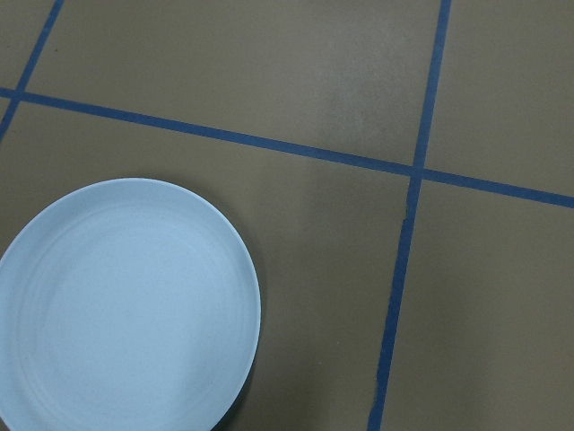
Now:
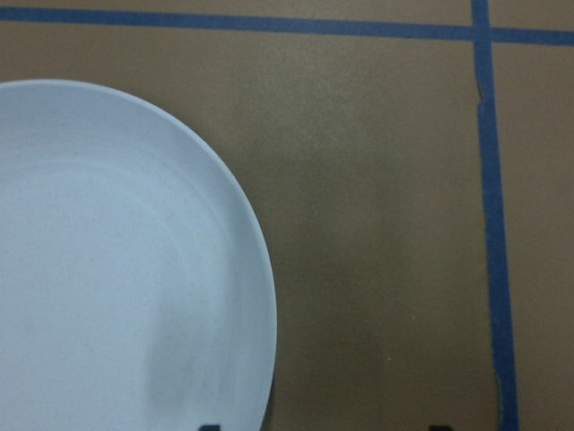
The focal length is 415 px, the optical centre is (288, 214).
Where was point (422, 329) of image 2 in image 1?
[341, 349]
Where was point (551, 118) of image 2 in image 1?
[446, 235]
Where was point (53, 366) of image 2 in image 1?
[139, 336]
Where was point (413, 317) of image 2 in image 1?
[337, 342]
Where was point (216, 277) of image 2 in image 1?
[231, 303]
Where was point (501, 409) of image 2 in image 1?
[375, 400]
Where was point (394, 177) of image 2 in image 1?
[343, 258]
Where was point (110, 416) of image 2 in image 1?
[167, 367]
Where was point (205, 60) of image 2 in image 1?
[244, 166]
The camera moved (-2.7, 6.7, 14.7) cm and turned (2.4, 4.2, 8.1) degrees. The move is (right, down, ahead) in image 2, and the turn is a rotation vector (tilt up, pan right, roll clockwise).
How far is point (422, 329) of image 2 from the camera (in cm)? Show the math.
In image 1: (341, 349)
Lens distortion: small
Without the rotation = (341, 349) rotated by (-2.4, -4.2, -8.1) degrees = (331, 360)
Parallax in x = 331 − 422 = -91 px
Pixels from centre = 331 − 288 = 43 px
Depth = (focal length × move right − pixels from centre × move ahead) ÷ parallax = (415 × (-2.7) − 43 × 14.7) ÷ (-91) = (-1120.5 − 632.1) ÷ (-91) = -1752.6 ÷ (-91) = 19.3 cm
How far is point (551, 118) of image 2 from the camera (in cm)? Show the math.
In image 1: (446, 235)
Lens distortion: small
Without the rotation = (446, 235) rotated by (-2.4, -4.2, -8.1) degrees = (415, 232)
Parallax in x = 415 − 551 = -136 px
Pixels from centre = 415 − 288 = 127 px
Depth = (focal length × move right − pixels from centre × move ahead) ÷ parallax = (415 × (-2.7) − 127 × 14.7) ÷ (-136) = (-1120.5 − 1866.9) ÷ (-136) = -2987.4 ÷ (-136) = 22.0 cm
